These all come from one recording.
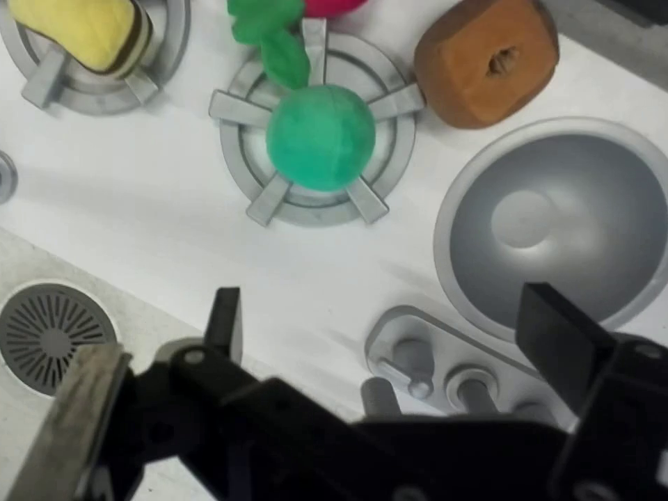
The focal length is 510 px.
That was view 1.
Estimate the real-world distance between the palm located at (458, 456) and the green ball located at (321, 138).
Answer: 23.4 cm
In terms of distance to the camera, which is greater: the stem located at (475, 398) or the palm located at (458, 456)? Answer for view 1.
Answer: the stem
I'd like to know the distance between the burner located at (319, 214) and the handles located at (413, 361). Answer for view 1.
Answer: 12.5 cm
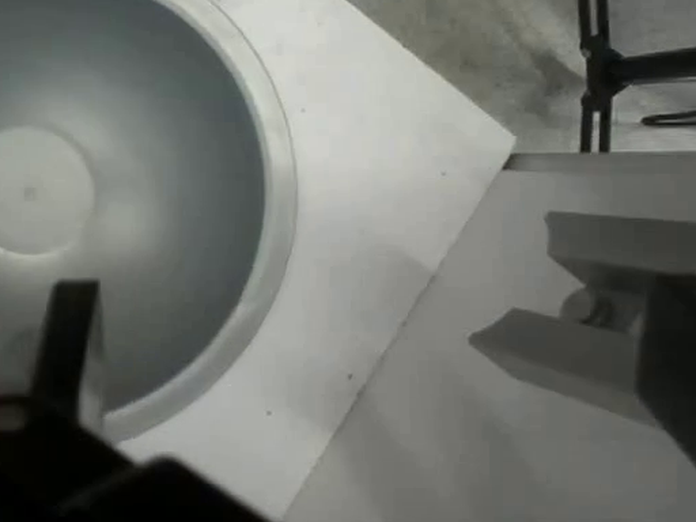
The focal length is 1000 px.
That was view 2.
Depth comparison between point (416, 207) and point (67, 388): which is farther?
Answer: point (416, 207)
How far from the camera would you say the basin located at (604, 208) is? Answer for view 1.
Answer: 38.8 cm
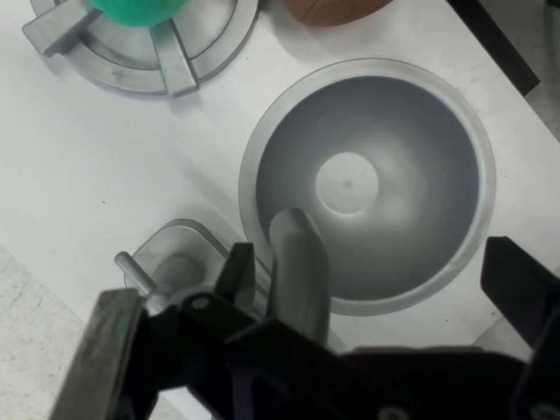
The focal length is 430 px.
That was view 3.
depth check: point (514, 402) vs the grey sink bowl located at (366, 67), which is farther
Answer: the grey sink bowl located at (366, 67)
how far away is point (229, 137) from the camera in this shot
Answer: 27.8 cm
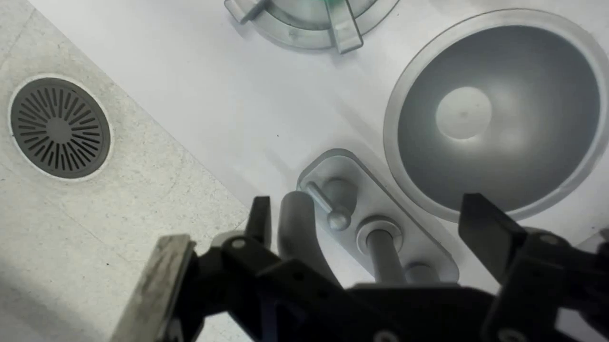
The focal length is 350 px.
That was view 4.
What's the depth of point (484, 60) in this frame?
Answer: 27.6 cm
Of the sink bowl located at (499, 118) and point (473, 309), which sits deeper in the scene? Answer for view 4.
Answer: the sink bowl located at (499, 118)
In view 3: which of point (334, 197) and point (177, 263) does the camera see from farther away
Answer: point (334, 197)
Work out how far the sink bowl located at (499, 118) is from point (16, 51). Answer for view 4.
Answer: 98.7 cm
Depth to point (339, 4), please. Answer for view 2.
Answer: 34.6 cm
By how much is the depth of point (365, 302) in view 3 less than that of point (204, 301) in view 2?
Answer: 4.7 cm
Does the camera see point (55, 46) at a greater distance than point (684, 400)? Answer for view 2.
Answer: yes
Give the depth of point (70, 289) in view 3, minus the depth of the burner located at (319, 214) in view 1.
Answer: -8.7 cm
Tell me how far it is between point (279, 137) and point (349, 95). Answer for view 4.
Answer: 6.7 cm
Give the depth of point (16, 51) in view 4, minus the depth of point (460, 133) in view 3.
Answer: 51.9 cm
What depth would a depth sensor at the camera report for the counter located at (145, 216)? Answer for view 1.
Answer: 38.8 cm
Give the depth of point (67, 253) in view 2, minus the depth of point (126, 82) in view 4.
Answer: 5.1 cm
